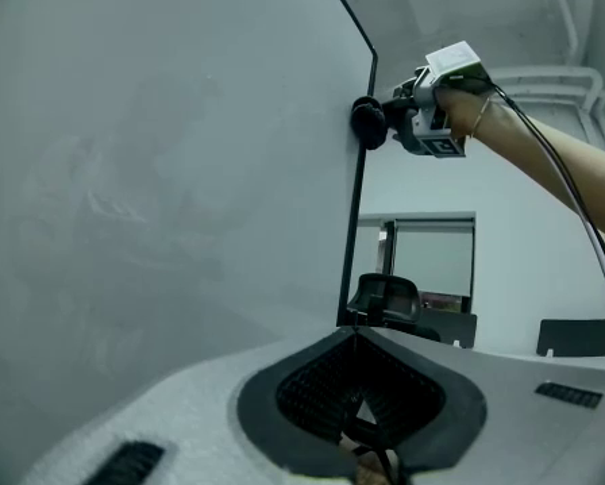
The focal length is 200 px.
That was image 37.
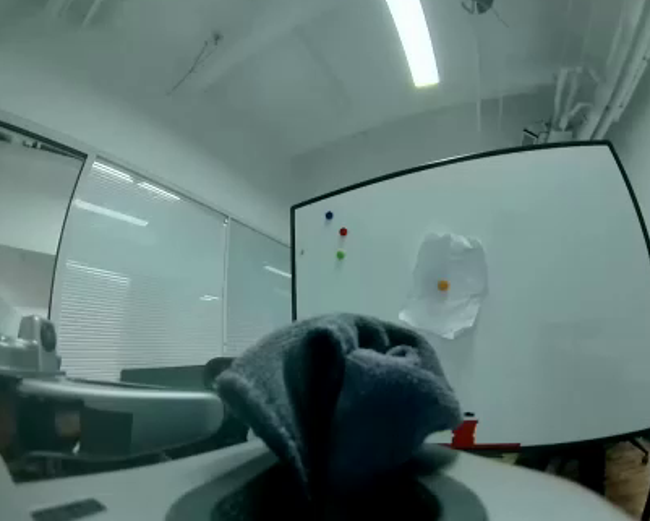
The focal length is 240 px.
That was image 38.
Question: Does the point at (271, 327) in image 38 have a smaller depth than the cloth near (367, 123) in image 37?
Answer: No

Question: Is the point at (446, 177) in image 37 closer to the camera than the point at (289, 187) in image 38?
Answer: Yes

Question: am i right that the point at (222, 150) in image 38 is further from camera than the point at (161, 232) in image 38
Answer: Yes

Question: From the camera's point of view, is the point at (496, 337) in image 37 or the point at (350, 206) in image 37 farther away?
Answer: The point at (496, 337) in image 37

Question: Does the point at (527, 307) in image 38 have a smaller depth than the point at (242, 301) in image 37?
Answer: No

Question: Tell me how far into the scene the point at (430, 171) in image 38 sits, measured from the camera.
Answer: 79 cm

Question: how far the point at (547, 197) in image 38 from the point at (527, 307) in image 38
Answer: 34 cm

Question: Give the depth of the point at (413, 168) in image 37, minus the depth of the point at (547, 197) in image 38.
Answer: 104 cm

